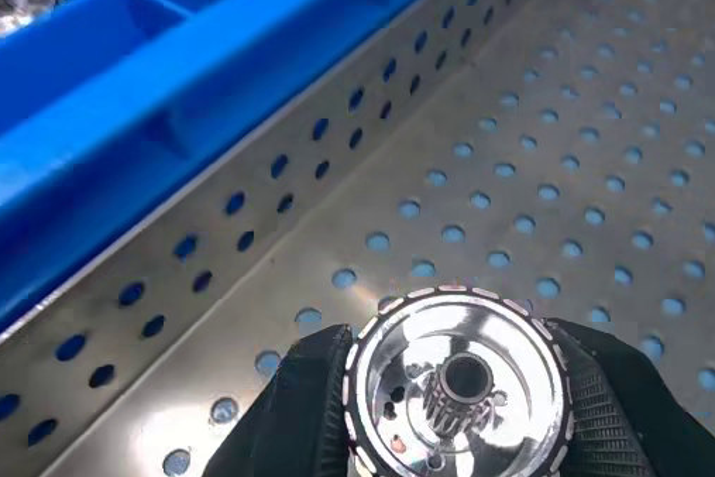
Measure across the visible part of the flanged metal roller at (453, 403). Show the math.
Physical span ≈ 3.4 cm
Edge pixels: (345, 416), (568, 391)
Span in the image = √((568 − 345)² + (416 − 391)²) = 224 px
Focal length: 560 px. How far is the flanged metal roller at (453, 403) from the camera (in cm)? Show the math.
Depth = focal length × physical span / span in the image = 560 × 3.4 / 224 = 8.5 cm
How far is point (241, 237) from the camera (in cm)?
15.3
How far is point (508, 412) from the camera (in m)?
0.087
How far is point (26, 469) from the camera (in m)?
0.128
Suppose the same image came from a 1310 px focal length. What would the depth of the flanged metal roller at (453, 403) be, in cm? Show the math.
Depth = focal length × physical span / span in the image = 1310 × 3.4 / 224 = 19.9 cm
